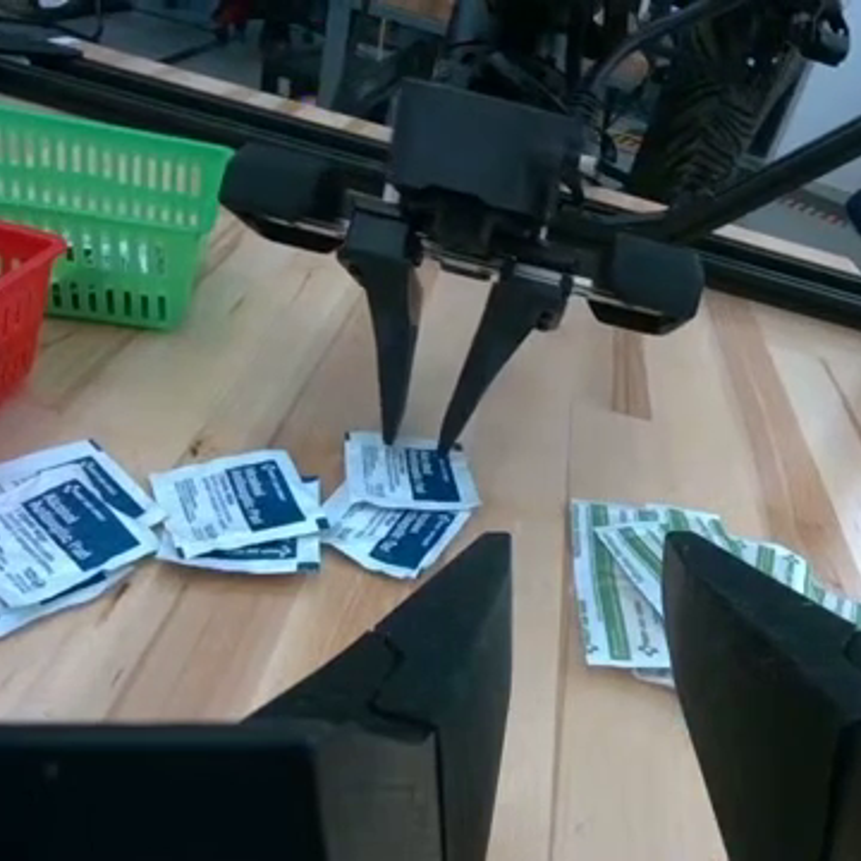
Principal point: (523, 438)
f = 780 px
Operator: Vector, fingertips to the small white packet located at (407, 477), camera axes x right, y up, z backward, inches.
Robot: (-2.2, 0.1, -7.8)
